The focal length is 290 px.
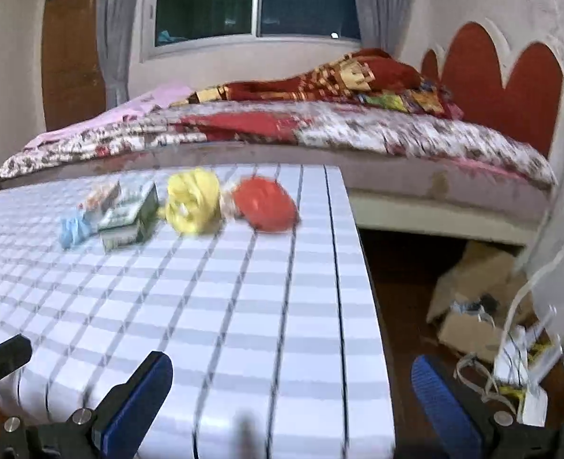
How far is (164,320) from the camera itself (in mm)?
219

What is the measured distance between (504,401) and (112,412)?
83.5 cm

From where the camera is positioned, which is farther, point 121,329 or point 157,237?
point 157,237

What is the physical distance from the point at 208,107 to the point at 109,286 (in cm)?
94.5

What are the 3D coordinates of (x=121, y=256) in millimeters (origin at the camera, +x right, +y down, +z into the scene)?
(-192, 27, 309)

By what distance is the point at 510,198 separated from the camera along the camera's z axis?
0.627m

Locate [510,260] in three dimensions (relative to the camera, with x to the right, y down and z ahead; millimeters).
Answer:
(742, 73, 731)

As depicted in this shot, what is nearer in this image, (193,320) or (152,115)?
(193,320)

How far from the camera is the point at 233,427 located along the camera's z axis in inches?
5.54

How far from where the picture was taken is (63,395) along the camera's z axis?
0.146m

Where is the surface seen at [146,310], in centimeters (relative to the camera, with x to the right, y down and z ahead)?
(-12.1, 6.8, 23.1)

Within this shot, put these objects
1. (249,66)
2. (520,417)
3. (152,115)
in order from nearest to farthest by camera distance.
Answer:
(520,417)
(152,115)
(249,66)

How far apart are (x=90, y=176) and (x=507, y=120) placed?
4.451 feet

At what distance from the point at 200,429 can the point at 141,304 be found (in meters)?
0.137

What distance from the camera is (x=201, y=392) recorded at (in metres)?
0.161

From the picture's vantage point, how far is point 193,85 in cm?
188.1

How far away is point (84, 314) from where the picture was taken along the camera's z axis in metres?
0.222

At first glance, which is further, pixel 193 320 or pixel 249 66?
pixel 249 66

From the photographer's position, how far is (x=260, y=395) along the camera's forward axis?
160 mm

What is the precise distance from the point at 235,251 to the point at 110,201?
258 millimetres

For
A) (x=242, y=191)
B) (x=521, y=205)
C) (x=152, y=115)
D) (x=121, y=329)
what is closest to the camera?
(x=121, y=329)

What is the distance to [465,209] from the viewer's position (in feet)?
2.192

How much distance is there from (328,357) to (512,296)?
82.5 cm
